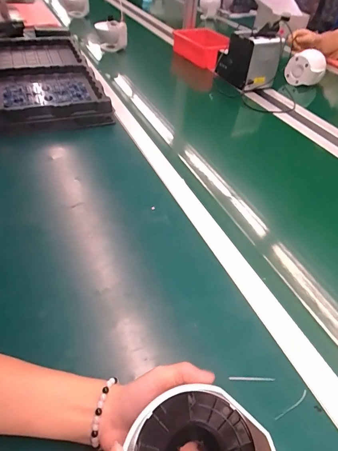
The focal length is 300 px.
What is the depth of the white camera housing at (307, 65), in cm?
111.4
